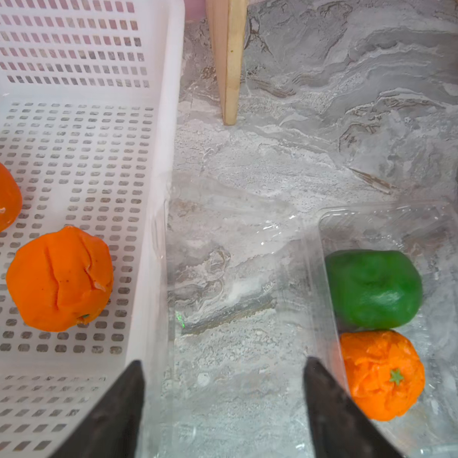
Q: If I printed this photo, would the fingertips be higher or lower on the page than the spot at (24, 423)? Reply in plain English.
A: The fingertips are higher in the photo.
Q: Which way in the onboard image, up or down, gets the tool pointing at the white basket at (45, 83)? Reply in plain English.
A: To point straight at the white basket at (45, 83), the robot's hand shifts in its camera picture up.
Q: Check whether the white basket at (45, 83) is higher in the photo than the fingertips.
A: Yes.
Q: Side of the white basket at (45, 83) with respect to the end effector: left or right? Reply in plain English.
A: Compared with the jaws, the white basket at (45, 83) is off to the left.
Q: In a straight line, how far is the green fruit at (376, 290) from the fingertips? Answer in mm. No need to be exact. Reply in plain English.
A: The straight-line distance between the gripper tips and the green fruit at (376, 290) is 150 millimeters.
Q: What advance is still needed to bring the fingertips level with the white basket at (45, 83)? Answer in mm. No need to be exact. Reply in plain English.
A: The axial distance from the jaws to the white basket at (45, 83) is 276 millimeters.
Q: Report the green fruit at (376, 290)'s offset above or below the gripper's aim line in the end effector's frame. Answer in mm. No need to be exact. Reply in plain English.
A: For the arm to point straight at the green fruit at (376, 290), its up/down shift in gripper coordinates is 40 millimeters down.
